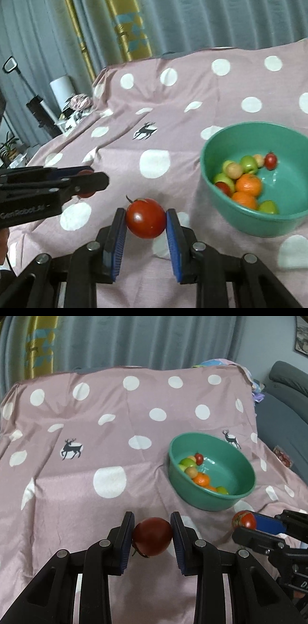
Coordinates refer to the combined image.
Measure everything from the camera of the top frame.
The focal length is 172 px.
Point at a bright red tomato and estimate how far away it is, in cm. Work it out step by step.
Location: (146, 222)
Opposite edges: (125, 217), (166, 219)
Span in pixels = √((166 - 125)² + (219 - 217)²) = 41 px
Physical span ≈ 2.7 cm
Depth = focal length · physical span / span in pixels = 172 · 2.7 / 41 = 11.3 cm
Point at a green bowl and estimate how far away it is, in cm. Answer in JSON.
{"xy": [291, 195], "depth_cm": 20.9}
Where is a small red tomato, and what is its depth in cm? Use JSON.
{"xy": [270, 160], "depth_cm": 25.5}
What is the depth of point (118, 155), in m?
0.399
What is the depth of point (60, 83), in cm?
106.5
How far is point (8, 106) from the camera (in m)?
1.661
